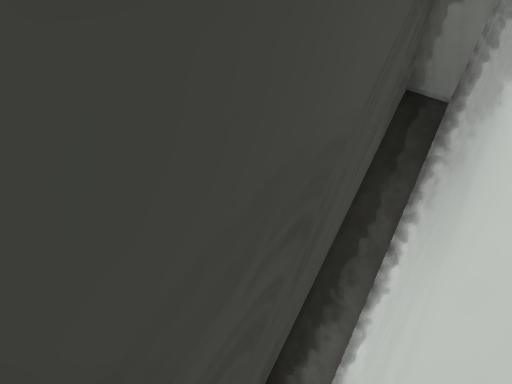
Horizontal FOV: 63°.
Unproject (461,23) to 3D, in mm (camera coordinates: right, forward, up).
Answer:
(619, 1264, 507)

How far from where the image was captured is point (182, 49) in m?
0.204

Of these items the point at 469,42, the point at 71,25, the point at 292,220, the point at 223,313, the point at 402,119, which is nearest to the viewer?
the point at 71,25

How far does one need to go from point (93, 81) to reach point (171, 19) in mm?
51

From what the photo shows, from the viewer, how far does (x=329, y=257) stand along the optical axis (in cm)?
130.6

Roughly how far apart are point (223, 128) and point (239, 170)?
0.063m

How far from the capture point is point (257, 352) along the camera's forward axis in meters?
0.807

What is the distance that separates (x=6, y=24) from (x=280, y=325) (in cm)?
92.1

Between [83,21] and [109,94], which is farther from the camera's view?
[109,94]

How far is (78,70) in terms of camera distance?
0.152 metres

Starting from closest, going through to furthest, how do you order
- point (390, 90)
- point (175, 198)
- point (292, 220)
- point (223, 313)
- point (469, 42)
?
point (175, 198), point (223, 313), point (292, 220), point (390, 90), point (469, 42)

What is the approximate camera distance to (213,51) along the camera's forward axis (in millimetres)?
231

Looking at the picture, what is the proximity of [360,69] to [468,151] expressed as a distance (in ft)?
0.976

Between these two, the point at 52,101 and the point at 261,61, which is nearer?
the point at 52,101

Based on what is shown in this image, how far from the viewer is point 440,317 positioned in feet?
0.669

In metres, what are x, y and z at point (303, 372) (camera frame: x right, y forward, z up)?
(0.131, 1.159, -0.498)

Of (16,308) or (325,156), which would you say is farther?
(325,156)

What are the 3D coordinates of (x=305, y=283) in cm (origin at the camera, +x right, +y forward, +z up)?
(12.8, 108.7, -23.7)

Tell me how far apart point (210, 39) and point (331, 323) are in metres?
1.118

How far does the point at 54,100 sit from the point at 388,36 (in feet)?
2.327

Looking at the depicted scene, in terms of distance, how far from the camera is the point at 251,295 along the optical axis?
1.839 feet

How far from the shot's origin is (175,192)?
255mm

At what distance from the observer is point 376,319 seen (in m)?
0.575
